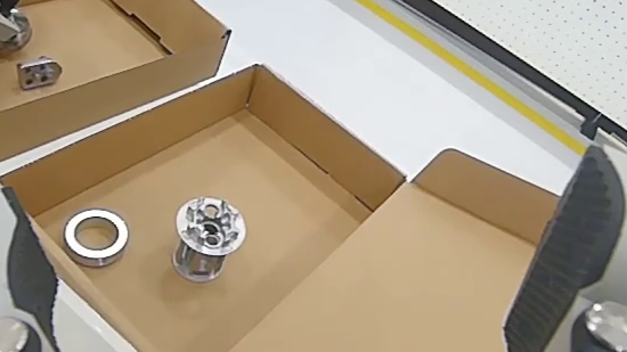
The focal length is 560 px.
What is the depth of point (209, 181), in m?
0.522
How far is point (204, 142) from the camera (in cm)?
55.4
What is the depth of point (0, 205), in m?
0.103
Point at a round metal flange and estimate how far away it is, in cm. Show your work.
Pixel: (71, 229)
Edges: (96, 209), (96, 267)
Size in the image = 267 - 209 = 58 px
Physical size ~ 4.7 cm
Distance = focal length * physical size / size in the image = 560 * 4.7 / 58 = 45.4 cm
